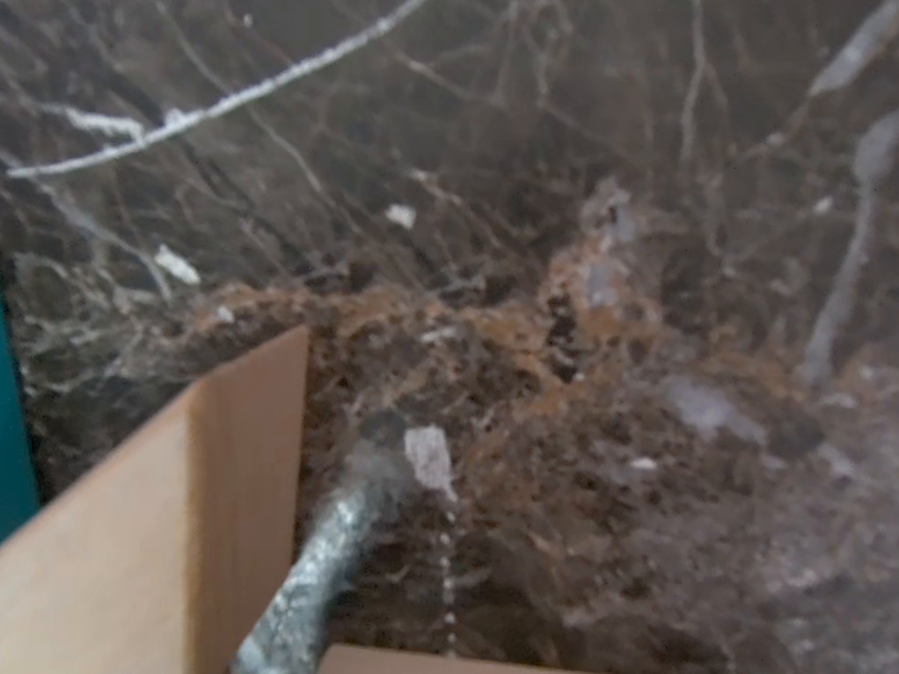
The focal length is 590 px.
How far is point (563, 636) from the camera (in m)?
0.10
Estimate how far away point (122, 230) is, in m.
0.09
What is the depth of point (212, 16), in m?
0.08
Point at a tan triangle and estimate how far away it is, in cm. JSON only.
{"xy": [108, 611], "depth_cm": 6.9}
